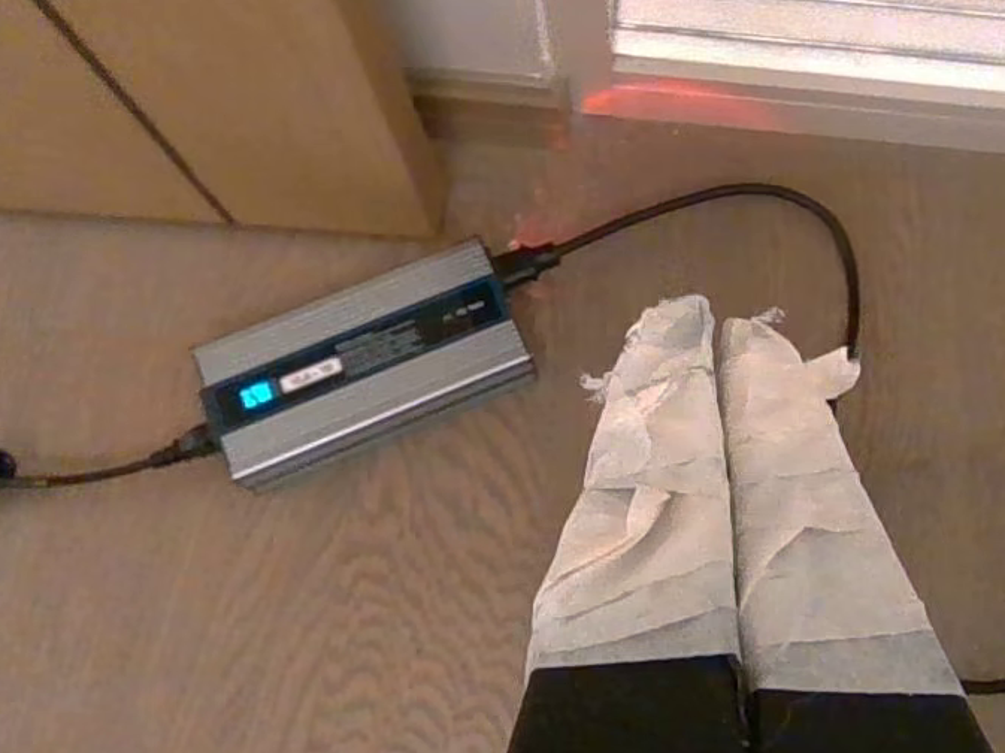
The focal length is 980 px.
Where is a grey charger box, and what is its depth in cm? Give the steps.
Position in the image: (394, 351)
Edges: (211, 424), (507, 306)
Size in pixels = √((507 − 211)² + (424 − 306)²) = 319 px
Physical size ≈ 22.6 cm
Depth = focal length × physical size ÷ size in pixels = 980 × 22.6 ÷ 319 = 69.4 cm
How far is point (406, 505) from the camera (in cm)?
73.5
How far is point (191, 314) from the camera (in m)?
0.777
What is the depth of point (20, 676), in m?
0.703
